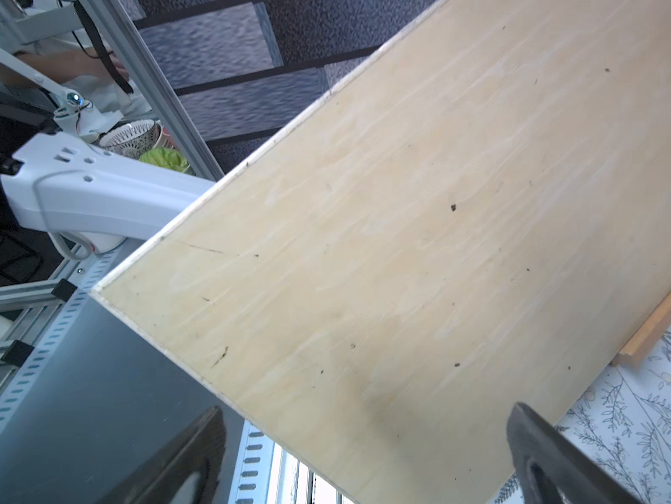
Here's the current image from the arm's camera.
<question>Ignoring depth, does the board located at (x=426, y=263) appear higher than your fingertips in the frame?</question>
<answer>Yes.</answer>
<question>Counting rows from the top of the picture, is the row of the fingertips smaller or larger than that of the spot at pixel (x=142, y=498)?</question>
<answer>The row number is smaller for the fingertips.</answer>
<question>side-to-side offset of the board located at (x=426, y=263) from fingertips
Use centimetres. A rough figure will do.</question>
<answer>Looks like 3 centimetres to the right.</answer>
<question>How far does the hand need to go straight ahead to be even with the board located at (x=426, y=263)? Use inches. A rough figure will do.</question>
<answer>3 inches in the pointing direction.</answer>
